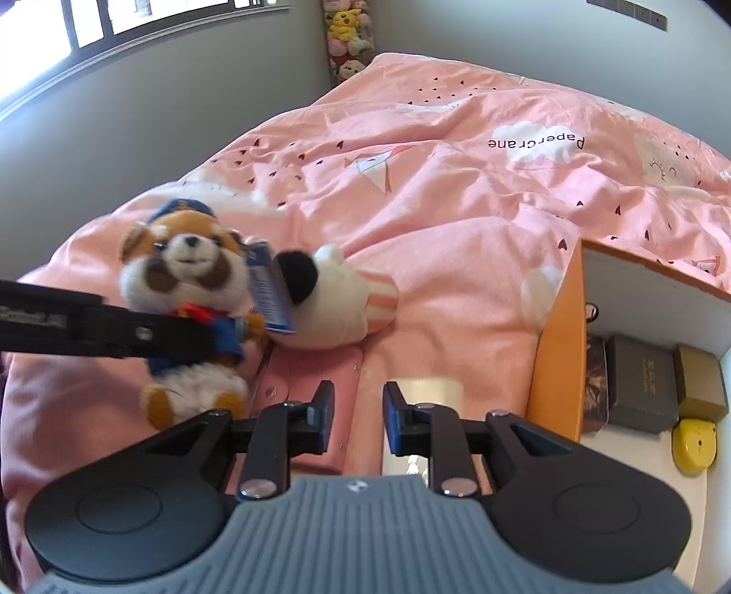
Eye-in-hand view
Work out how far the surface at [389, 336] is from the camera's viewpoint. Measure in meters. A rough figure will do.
0.29
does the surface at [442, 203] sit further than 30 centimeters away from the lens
Yep.
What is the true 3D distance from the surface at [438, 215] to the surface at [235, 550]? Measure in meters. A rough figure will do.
0.38
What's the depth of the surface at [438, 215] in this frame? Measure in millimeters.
374
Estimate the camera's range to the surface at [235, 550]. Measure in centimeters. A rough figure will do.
4
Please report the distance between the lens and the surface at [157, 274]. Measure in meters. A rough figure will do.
0.14
